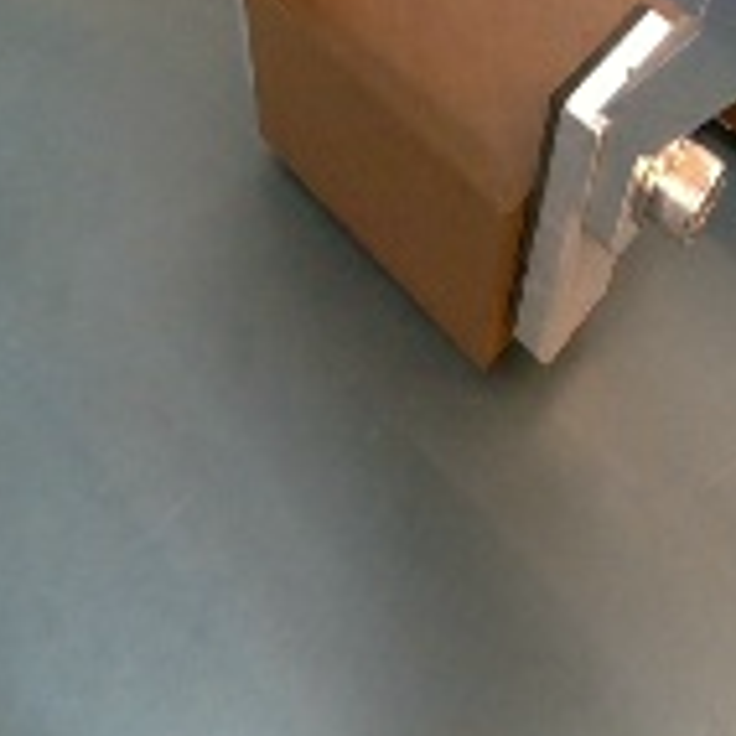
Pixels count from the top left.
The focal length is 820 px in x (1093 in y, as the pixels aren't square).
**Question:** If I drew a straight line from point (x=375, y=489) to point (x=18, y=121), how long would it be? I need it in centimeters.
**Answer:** 10.2 centimeters

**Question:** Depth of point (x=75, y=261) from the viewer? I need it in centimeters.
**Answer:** 15.5 centimeters

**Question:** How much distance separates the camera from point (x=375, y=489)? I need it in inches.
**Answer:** 5.2 inches

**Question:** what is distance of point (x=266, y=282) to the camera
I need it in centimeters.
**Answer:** 15.2 centimeters

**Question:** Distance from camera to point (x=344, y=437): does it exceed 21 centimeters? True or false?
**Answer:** False

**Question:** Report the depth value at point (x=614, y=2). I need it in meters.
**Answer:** 0.149 meters

